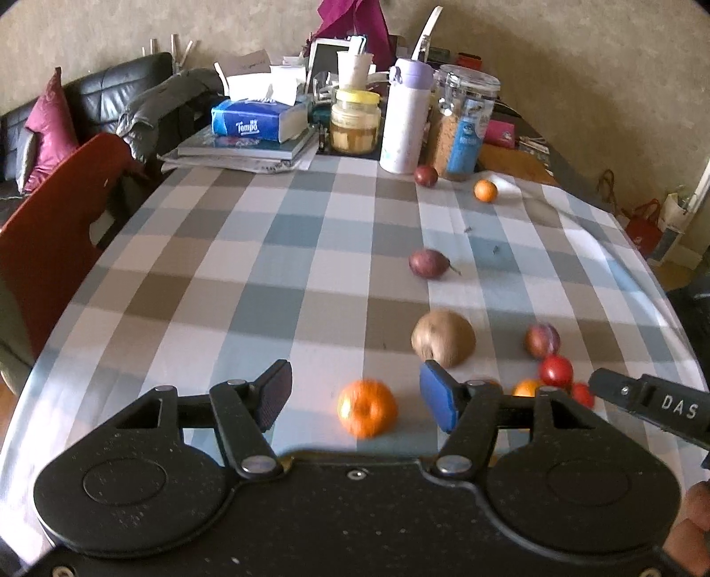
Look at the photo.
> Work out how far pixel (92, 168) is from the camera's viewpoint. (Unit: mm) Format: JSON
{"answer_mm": 384}
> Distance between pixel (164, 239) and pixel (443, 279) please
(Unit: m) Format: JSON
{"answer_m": 0.342}
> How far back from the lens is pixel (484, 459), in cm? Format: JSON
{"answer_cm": 6.1}
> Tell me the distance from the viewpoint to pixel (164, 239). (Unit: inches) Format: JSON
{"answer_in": 14.4}
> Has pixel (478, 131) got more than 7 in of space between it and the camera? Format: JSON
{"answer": true}
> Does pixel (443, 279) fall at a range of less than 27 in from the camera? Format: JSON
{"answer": true}
